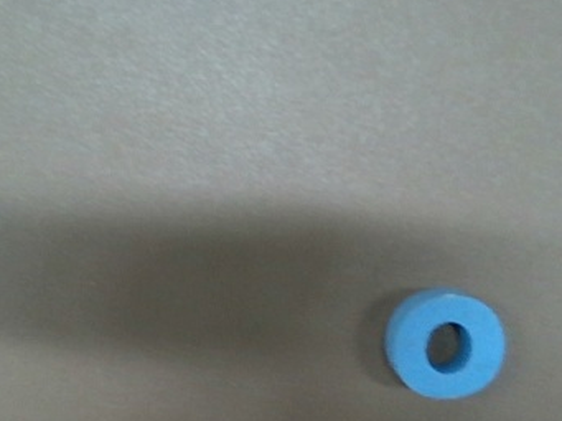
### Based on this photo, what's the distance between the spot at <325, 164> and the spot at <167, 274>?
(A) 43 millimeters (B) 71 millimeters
(A) 43 millimeters

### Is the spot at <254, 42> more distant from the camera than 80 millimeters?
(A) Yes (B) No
(A) Yes

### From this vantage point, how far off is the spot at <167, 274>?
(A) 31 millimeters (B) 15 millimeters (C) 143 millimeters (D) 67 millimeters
(C) 143 millimeters

